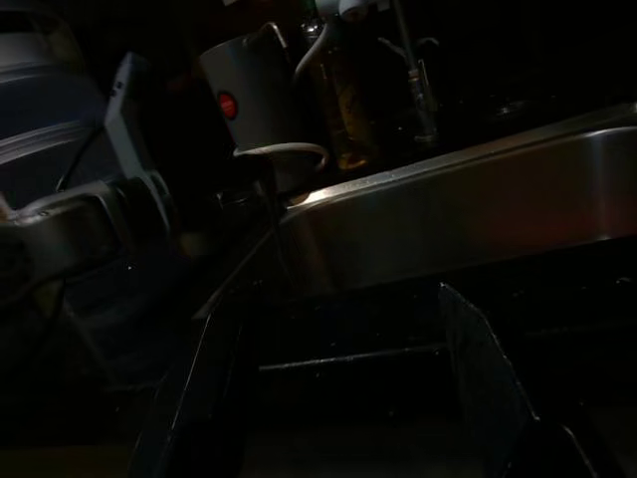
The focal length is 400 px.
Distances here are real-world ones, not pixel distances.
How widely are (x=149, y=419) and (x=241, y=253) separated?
1.420 ft

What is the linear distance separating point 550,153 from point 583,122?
54 mm

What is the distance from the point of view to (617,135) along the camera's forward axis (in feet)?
1.60

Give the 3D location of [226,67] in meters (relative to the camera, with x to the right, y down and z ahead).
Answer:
(-0.132, -0.236, 0.587)

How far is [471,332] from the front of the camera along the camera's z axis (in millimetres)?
88

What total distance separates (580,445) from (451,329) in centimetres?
4.0

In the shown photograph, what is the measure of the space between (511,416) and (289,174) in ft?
1.94

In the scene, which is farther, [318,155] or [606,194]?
[318,155]

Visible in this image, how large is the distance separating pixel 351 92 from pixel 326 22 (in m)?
0.14

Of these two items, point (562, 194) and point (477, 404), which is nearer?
point (477, 404)

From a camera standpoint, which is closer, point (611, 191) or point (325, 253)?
point (611, 191)

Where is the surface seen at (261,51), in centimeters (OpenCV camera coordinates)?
(-8.1, -25.7, 58.5)

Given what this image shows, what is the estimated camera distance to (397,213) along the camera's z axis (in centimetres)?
61.1

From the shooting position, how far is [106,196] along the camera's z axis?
0.27 m

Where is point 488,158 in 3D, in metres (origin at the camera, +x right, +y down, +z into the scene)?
(0.235, -0.098, 0.559)

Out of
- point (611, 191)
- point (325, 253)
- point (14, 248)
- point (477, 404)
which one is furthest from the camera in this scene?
point (325, 253)

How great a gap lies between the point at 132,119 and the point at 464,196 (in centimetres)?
45.5

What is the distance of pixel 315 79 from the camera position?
59.9cm

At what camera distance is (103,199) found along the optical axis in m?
0.27

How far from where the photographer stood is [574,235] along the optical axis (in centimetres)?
55.9

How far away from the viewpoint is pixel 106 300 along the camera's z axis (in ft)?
1.34

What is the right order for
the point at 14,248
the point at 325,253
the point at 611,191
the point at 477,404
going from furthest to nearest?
the point at 325,253 → the point at 611,191 → the point at 14,248 → the point at 477,404

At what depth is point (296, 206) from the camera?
0.64 m
